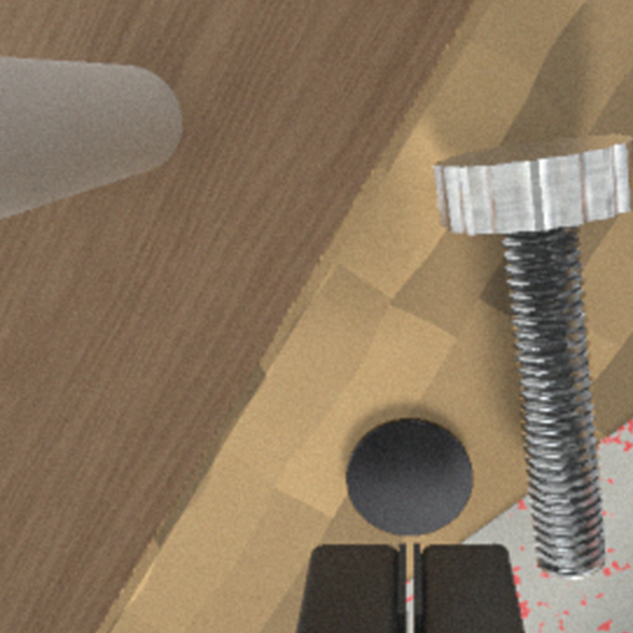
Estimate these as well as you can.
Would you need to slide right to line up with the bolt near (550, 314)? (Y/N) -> Y
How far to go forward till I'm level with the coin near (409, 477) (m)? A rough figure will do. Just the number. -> 0.03
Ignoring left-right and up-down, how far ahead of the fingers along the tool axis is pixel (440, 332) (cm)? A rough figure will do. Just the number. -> 3
